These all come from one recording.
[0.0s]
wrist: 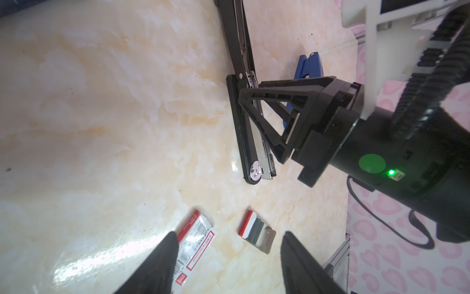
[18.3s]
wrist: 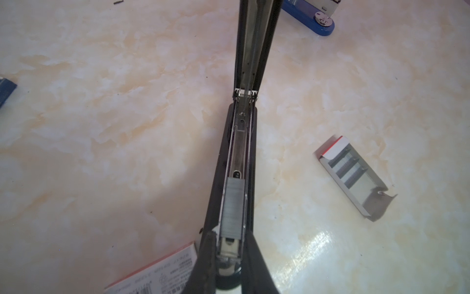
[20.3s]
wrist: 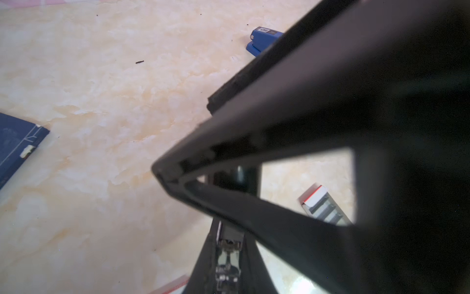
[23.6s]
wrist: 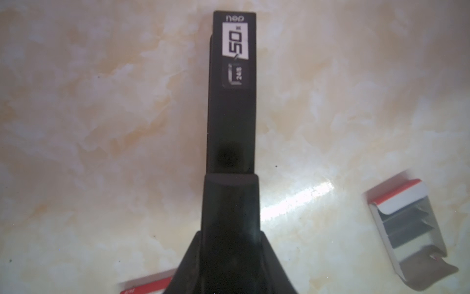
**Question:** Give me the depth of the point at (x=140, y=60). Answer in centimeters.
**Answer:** 12.1 centimetres

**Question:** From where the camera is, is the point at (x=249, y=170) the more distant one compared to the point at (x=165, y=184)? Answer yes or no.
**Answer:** no

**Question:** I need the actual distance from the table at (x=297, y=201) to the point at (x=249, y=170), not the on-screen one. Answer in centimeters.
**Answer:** 7.9 centimetres

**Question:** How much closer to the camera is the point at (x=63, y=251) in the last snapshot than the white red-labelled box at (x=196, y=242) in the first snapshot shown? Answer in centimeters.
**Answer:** 4.9 centimetres

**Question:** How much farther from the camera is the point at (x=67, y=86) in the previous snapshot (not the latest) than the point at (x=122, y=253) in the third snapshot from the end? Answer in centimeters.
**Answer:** 9.3 centimetres

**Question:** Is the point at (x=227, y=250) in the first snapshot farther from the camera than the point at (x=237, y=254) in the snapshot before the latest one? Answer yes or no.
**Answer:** yes

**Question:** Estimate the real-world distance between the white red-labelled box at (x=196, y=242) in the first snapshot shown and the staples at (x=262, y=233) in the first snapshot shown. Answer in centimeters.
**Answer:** 13.0 centimetres

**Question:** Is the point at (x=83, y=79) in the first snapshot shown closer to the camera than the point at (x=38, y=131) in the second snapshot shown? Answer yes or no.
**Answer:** yes

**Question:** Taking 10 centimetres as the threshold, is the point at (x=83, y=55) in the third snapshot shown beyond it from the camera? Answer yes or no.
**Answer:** yes

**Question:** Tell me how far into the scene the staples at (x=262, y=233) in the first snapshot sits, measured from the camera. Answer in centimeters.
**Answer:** 27.1 centimetres

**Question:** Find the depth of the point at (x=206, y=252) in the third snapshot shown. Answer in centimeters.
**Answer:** 7.2 centimetres

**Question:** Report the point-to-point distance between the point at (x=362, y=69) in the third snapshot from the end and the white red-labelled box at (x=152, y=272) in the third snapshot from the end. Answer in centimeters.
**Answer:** 33.8 centimetres

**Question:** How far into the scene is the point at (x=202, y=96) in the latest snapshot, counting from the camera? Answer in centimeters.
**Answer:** 12.4 centimetres

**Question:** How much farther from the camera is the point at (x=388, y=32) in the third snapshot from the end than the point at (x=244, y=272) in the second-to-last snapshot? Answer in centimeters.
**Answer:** 20.8 centimetres

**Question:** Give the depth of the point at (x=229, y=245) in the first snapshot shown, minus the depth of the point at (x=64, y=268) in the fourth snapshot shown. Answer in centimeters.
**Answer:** 9.7 centimetres

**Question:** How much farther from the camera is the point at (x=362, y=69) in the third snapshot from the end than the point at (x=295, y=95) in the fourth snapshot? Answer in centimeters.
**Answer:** 11.2 centimetres

